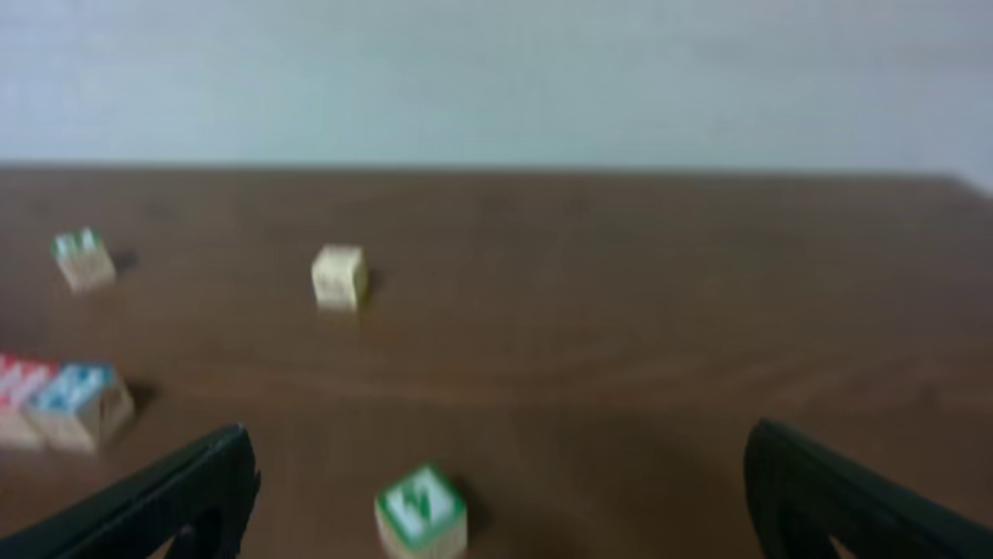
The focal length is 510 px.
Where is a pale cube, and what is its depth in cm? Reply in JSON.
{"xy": [339, 264], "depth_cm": 35.7}
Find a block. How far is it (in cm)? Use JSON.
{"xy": [419, 505], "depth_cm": 21.3}
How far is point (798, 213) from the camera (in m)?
0.50
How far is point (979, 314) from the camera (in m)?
0.38
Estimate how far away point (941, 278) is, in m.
0.41
